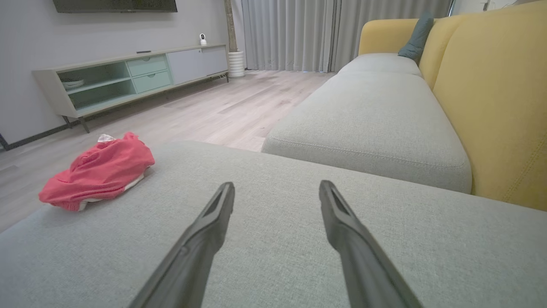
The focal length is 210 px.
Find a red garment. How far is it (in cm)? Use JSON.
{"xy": [111, 165], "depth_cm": 36.5}
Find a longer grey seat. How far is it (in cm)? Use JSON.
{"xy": [462, 241], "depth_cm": 24.9}
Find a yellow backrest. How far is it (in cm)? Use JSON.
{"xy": [490, 82], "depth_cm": 52.5}
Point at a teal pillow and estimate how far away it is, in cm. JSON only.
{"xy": [411, 51], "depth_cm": 181.7}
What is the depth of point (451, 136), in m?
0.569
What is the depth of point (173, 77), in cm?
227.4
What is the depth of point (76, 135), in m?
1.680
